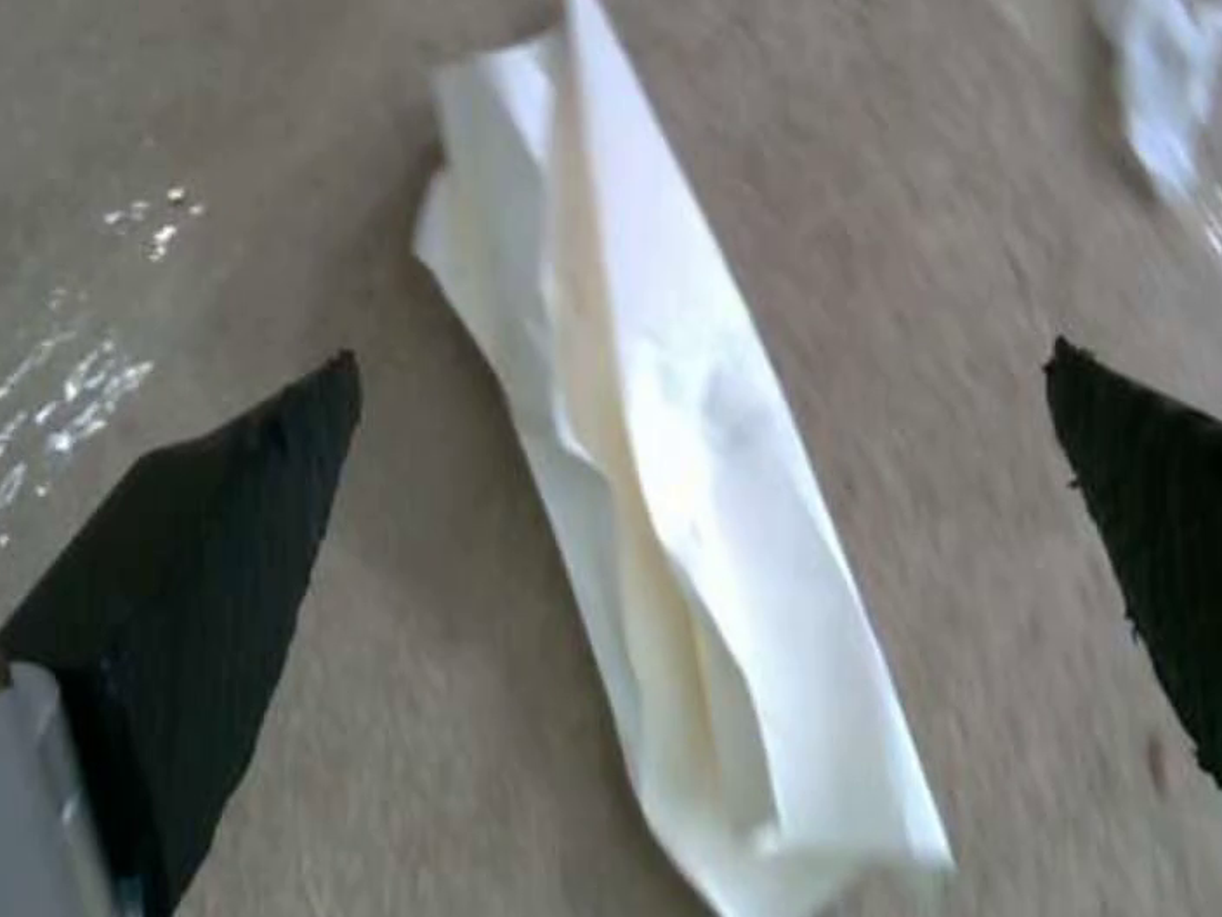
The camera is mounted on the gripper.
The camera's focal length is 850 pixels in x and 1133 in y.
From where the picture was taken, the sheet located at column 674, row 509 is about 25.6 cm away.
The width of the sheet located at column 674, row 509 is 8.3 cm.
